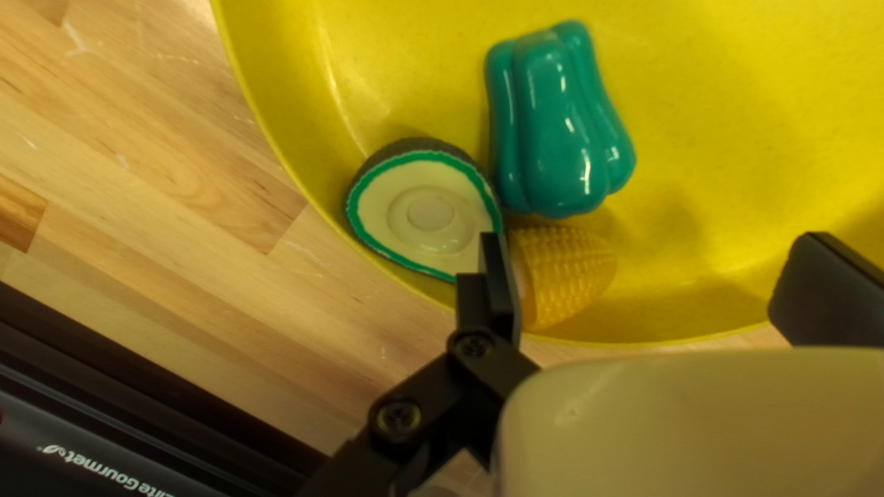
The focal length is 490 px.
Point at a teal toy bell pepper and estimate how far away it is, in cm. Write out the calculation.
Pixel: (563, 154)
Endpoints: (522, 36), (579, 213)
Size in pixels = sqrt((579 - 522)^2 + (213 - 36)^2) = 186 px
True size ≈ 5.6 cm
Depth = focal length * true size / size in pixels = 490 * 5.6 / 186 = 14.8 cm
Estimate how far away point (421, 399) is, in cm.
9.7
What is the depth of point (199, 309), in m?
0.224
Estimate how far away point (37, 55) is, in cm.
16.4
